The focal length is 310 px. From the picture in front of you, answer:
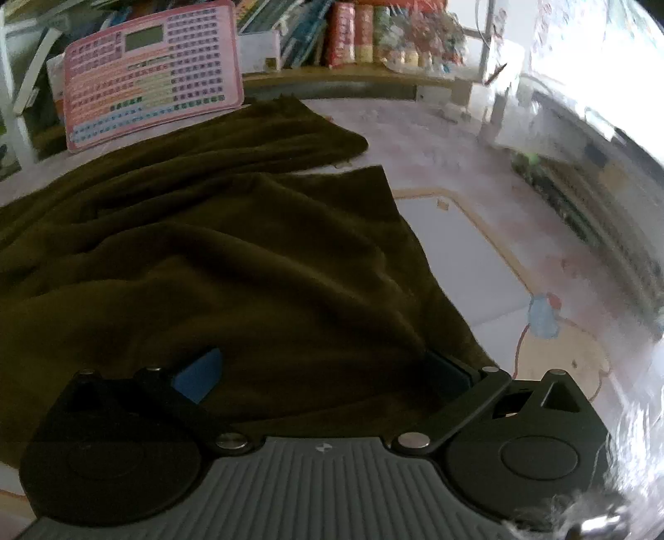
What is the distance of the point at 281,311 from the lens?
0.151 meters

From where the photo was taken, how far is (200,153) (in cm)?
26.1

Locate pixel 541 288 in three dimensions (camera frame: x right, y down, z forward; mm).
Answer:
(166, 8, 191)

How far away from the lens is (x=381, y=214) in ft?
0.695

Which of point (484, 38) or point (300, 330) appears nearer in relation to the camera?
point (300, 330)

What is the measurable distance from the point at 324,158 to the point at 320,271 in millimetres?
159

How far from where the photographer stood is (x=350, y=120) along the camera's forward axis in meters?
0.389

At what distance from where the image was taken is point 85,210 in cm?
22.0

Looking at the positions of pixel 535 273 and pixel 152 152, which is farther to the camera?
pixel 152 152

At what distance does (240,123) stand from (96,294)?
266mm

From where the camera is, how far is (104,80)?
1.097 feet

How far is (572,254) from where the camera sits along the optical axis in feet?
0.722

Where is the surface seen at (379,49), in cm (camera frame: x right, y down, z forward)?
(12.6, -49.2, 53.3)

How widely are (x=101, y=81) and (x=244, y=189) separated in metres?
0.398

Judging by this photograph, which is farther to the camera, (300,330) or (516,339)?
(516,339)

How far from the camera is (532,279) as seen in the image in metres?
0.197

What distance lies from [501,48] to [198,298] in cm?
65.6

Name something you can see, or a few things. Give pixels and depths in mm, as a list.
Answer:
- garment [233,266]: 170 mm
